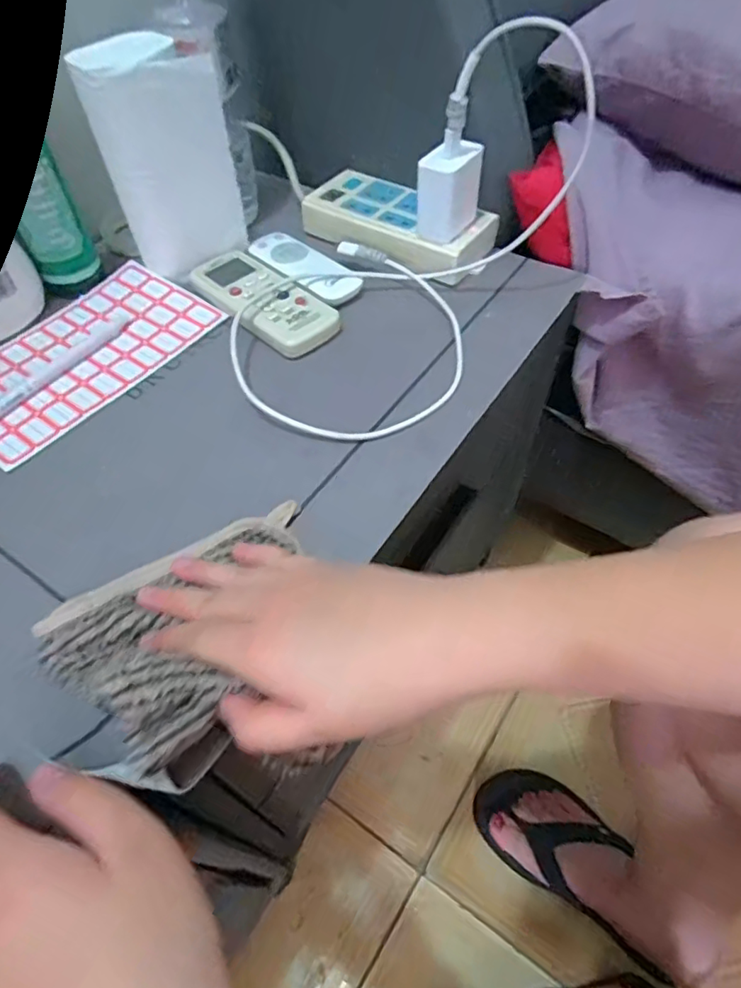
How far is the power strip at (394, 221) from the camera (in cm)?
50.3
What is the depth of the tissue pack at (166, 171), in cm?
43.6
